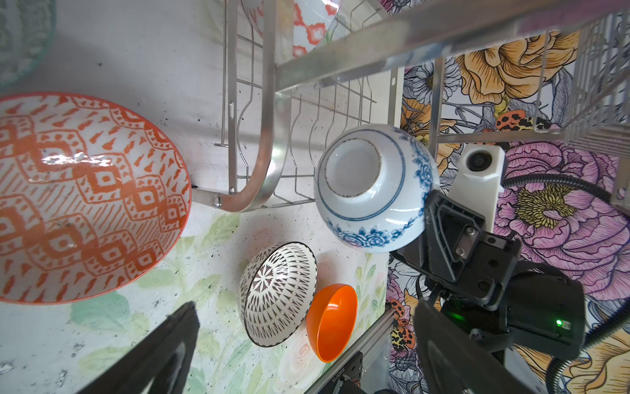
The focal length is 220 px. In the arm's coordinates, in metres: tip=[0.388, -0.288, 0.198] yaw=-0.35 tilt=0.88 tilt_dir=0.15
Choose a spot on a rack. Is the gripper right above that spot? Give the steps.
Rack: pixel (431, 32)
Spot straight below the gripper: (168, 232)
Error right in the image ≈ 0.011 m
Error up in the image ≈ 0.096 m
Image right, in the arm's axes = (cos(yaw), sin(yaw)) = (cos(-0.35), sin(-0.35)) = (0.939, -0.343)
Image up, in the arm's axes = (-sin(yaw), cos(yaw)) = (0.343, 0.939)
Move = error right × image right + error up × image up = 0.011 × (0.939, -0.343) + 0.096 × (0.343, 0.939) = (0.043, 0.086) m
Target = tip + move = (0.388, -0.288) + (0.043, 0.086) = (0.431, -0.202) m
Length of the move = √(0.043² + 0.086²) = 0.096 m
Lined up (within 0.02 m)? 0.096 ≥ 0.02, so no
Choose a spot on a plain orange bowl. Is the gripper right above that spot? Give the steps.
Plain orange bowl: pixel (338, 293)
Spot straight below the gripper: (168, 232)
Error right in the image ≈ 0.234 m
Error up in the image ≈ -0.139 m
Image right, in the arm's axes = (cos(yaw), sin(yaw)) = (cos(-0.35), sin(-0.35)) = (0.939, -0.343)
Image up, in the arm's axes = (-sin(yaw), cos(yaw)) = (0.343, 0.939)
Move = error right × image right + error up × image up = 0.234 × (0.939, -0.343) + (-0.139) × (0.343, 0.939) = (0.172, -0.211) m
Target = tip + move = (0.388, -0.288) + (0.172, -0.211) = (0.560, -0.499) m
Length of the move = √(0.172² + (-0.211)²) = 0.272 m
Lined up (within 0.02 m)? 0.272 ≥ 0.02, so no
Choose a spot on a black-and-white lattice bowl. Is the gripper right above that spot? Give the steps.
Black-and-white lattice bowl: pixel (279, 279)
Spot straight below the gripper: (168, 232)
Error right in the image ≈ 0.126 m
Error up in the image ≈ -0.086 m
Image right, in the arm's axes = (cos(yaw), sin(yaw)) = (cos(-0.35), sin(-0.35)) = (0.939, -0.343)
Image up, in the arm's axes = (-sin(yaw), cos(yaw)) = (0.343, 0.939)
Move = error right × image right + error up × image up = 0.126 × (0.939, -0.343) + (-0.086) × (0.343, 0.939) = (0.089, -0.124) m
Target = tip + move = (0.388, -0.288) + (0.089, -0.124) = (0.477, -0.412) m
Length of the move = √(0.089² + (-0.124)²) = 0.153 m
Lined up (within 0.02 m)? 0.153 ≥ 0.02, so no
